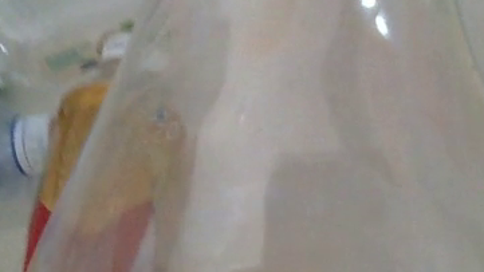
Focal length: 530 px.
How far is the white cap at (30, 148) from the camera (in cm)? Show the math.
Real size: about 3.2 cm
Opposite edges: (30, 115), (30, 176)
Size in pixels = 176 - 115 = 61 px
Distance = focal length * real size / size in pixels = 530 * 3.2 / 61 = 27.8 cm
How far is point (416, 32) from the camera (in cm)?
37.0
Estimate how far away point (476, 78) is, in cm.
35.5
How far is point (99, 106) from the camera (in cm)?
26.5
